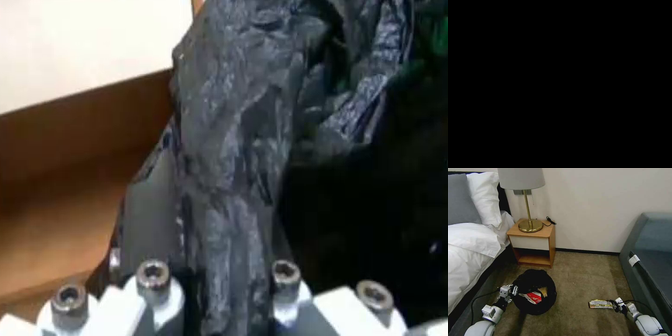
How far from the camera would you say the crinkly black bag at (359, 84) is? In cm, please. The depth is 17.2 cm.
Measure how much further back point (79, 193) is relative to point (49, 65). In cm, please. About 27.4 cm further away.
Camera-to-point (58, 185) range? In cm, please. Close to 79.0 cm.
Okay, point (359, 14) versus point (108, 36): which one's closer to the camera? Point (359, 14), by the look of it.
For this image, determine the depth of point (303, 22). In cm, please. 14.9 cm, roughly.
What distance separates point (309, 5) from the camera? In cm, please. Estimated at 15.3 cm.
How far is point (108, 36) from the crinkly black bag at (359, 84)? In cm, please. The distance is about 39.4 cm.
